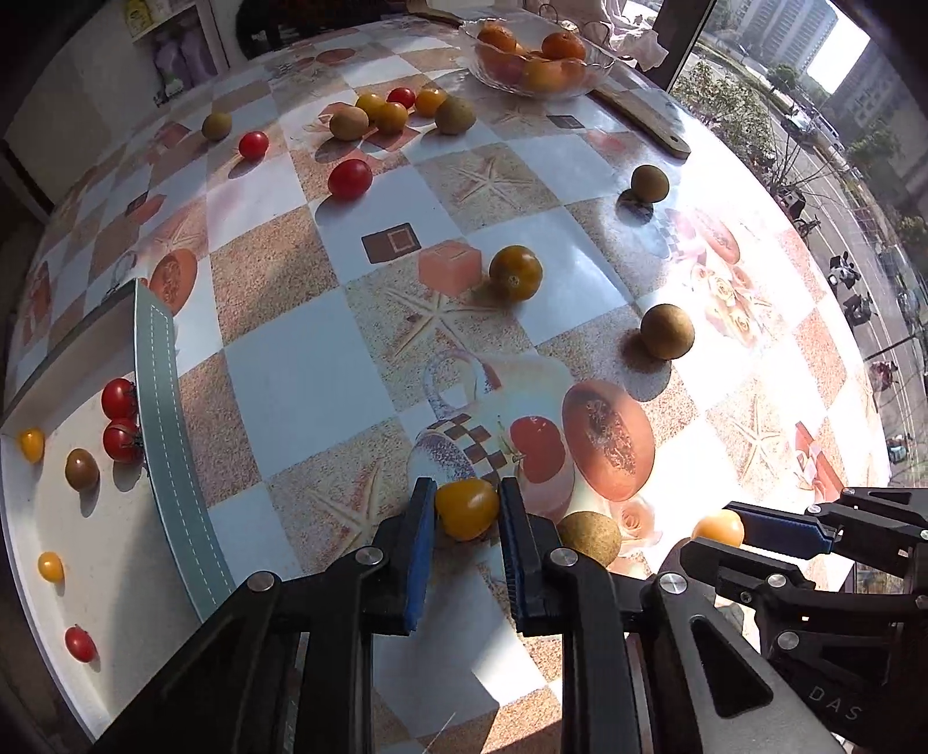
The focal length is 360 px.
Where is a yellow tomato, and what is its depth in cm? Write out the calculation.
Location: (467, 508)
Endpoints: (461, 479), (476, 538)
Span in pixels = sqrt((476 - 461)^2 + (538 - 479)^2) = 61 px
Physical span ≈ 2.0 cm
Depth = focal length * physical span / span in pixels = 360 * 2.0 / 61 = 11.8 cm
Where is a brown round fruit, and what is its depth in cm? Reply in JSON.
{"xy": [589, 537], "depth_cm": 11.1}
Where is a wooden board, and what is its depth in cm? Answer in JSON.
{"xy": [644, 119], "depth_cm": 20.6}
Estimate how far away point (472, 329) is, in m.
0.150
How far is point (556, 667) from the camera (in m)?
0.115
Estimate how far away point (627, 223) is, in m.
0.176
